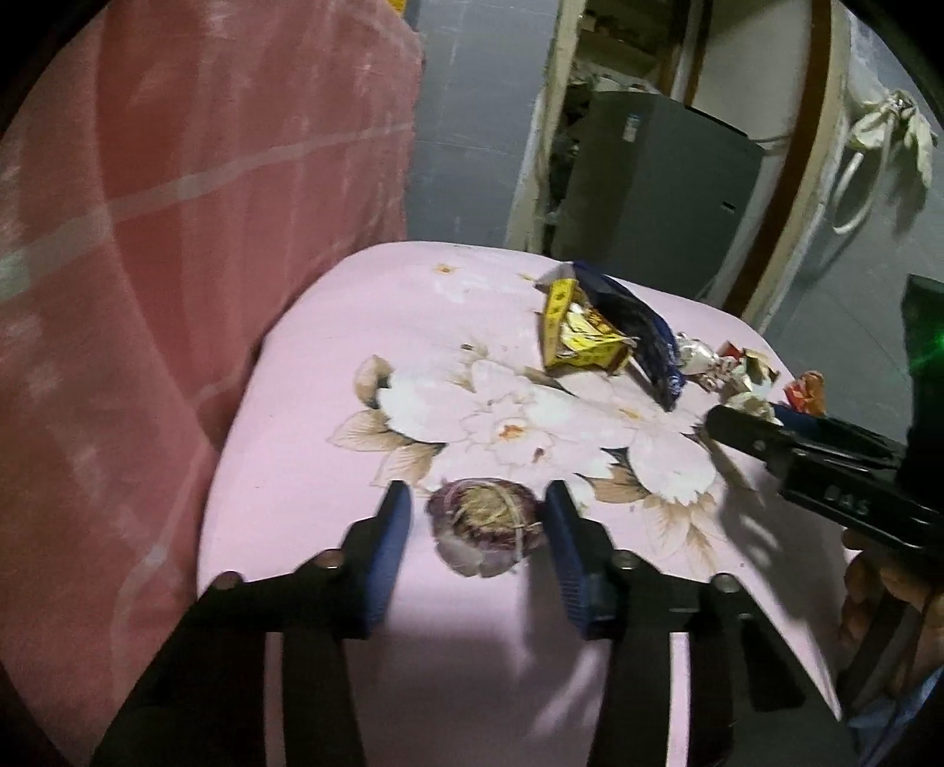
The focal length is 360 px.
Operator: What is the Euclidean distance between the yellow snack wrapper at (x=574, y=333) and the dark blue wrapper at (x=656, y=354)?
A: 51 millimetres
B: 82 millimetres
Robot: A
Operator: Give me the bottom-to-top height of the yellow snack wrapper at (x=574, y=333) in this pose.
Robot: 24 millimetres
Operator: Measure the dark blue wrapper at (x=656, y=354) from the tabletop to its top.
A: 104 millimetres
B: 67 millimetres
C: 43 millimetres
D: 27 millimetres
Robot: D
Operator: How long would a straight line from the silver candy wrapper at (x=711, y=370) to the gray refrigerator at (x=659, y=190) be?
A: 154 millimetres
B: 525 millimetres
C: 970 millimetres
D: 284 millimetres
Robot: C
